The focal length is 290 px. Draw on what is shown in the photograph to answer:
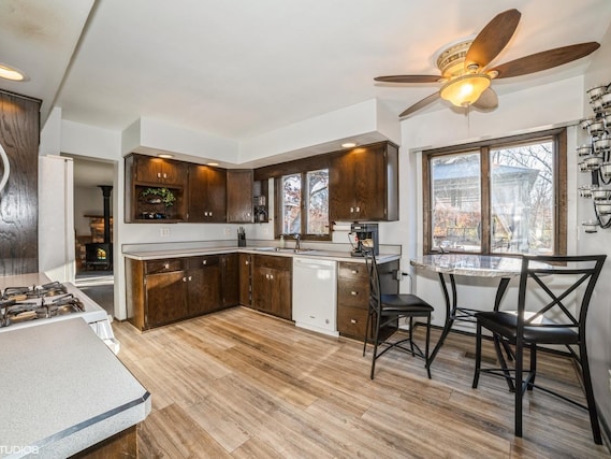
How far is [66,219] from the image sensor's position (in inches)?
76.9

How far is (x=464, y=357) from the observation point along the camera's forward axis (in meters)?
2.78

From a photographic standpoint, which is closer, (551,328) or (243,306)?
(551,328)

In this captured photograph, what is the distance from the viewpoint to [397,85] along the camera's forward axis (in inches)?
100

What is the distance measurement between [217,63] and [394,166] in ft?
7.07

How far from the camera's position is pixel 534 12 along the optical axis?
1.77 m

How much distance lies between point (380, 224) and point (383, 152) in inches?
35.0

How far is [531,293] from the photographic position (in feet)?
9.78

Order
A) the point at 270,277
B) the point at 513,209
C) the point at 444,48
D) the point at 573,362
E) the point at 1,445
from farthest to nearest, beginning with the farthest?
the point at 270,277
the point at 513,209
the point at 573,362
the point at 444,48
the point at 1,445

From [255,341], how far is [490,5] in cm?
326

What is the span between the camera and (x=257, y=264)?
4.05 m

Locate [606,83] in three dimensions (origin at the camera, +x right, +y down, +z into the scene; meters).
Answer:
(1.92, -0.94, 1.94)

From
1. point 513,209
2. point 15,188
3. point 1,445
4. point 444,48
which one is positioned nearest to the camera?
point 1,445

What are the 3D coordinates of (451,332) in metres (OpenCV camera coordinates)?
(1.66, 1.18, 3.39)

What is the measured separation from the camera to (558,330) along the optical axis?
187cm

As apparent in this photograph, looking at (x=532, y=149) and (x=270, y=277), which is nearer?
(x=532, y=149)

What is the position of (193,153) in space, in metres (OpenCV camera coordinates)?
(-1.46, -0.99, 3.72)

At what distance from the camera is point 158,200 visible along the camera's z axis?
3873 mm

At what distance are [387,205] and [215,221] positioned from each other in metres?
2.52

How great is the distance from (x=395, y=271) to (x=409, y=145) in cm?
147

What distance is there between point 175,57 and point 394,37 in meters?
1.56

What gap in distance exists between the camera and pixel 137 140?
3270 millimetres

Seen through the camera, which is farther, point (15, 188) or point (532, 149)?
point (532, 149)
